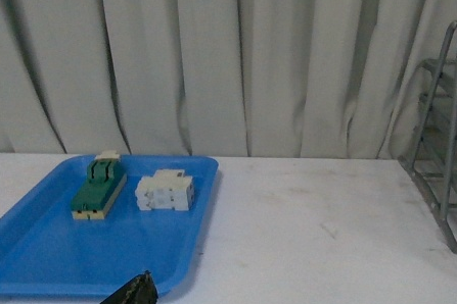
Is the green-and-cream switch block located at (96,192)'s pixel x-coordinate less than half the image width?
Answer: yes
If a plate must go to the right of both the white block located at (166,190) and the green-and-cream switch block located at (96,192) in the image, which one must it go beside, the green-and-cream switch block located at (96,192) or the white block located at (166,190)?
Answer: the white block
